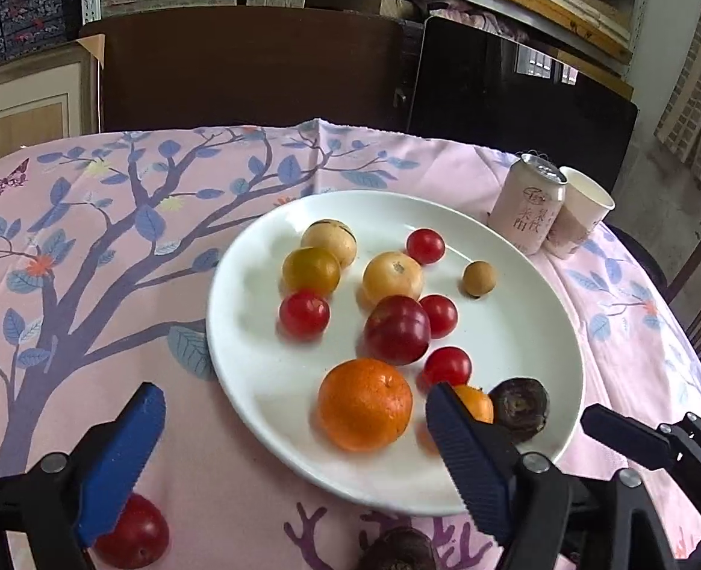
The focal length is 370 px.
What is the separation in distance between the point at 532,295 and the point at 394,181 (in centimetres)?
19.8

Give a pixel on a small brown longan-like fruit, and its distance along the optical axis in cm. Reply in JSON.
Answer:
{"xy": [479, 279], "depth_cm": 27.4}

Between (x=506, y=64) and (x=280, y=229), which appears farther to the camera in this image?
(x=506, y=64)

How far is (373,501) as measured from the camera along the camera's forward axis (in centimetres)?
13.7

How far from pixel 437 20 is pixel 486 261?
0.823 m

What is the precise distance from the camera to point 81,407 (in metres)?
0.162

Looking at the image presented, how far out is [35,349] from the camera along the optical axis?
0.572ft

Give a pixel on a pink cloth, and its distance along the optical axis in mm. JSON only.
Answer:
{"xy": [72, 327], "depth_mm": 195}

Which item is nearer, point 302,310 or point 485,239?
point 302,310

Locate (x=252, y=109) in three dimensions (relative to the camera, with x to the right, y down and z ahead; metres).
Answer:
(-0.255, -0.482, 0.906)

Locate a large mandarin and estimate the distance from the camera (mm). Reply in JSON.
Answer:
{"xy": [364, 404], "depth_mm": 160}

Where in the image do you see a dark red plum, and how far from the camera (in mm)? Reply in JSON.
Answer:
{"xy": [397, 330], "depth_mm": 202}

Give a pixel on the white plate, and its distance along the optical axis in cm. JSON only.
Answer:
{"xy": [536, 315], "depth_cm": 26.6}

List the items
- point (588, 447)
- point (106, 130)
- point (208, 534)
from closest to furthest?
point (208, 534) → point (588, 447) → point (106, 130)

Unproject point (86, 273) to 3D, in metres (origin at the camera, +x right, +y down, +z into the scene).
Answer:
(-0.196, -0.010, 0.227)

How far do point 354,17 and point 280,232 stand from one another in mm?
864

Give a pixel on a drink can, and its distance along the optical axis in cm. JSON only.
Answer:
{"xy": [528, 206], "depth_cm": 32.1}

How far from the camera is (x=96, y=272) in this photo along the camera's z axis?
9.05 inches

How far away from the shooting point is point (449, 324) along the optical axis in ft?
0.766

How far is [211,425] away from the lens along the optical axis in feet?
0.582

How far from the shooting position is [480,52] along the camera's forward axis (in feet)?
2.718

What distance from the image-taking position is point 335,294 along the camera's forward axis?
10.13 inches

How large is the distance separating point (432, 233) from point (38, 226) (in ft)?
1.156
